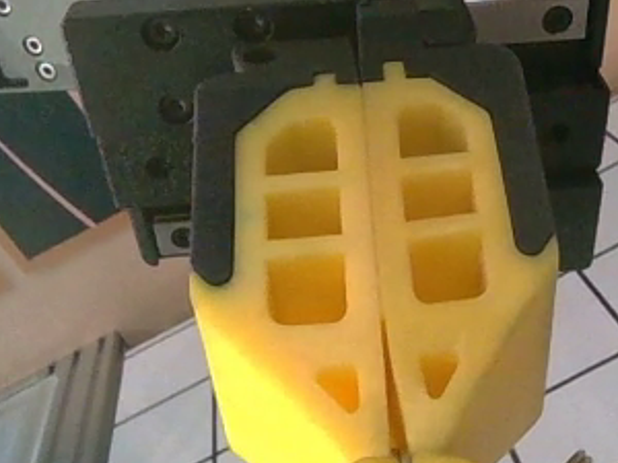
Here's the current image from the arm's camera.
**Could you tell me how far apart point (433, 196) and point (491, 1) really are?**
53 millimetres

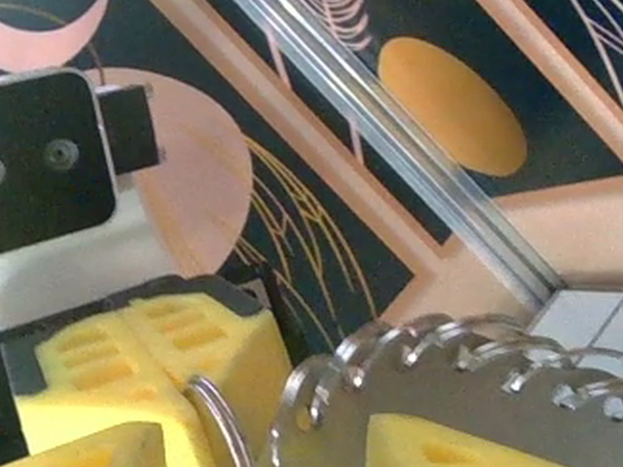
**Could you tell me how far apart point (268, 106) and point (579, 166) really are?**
316 millimetres

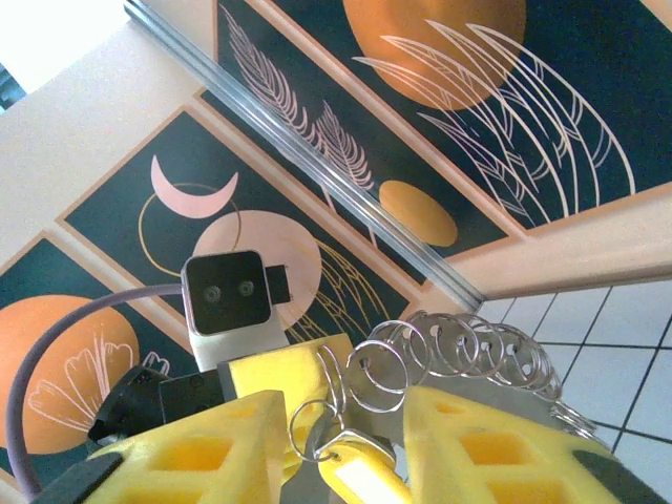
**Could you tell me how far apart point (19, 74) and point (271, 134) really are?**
1982 millimetres

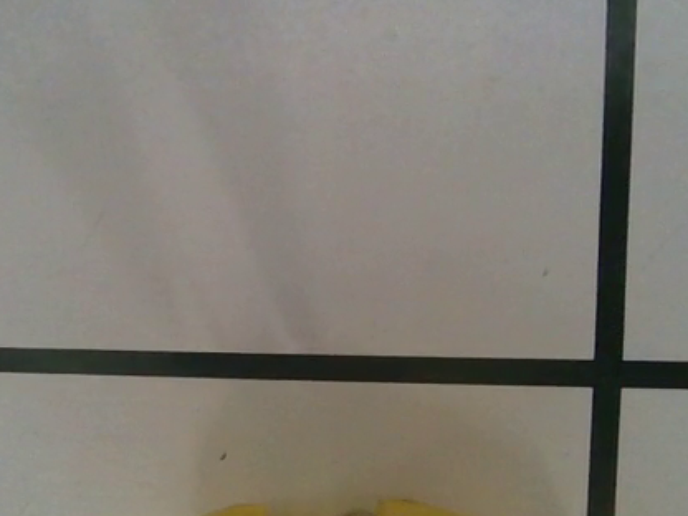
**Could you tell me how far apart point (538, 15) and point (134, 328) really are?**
73 millimetres

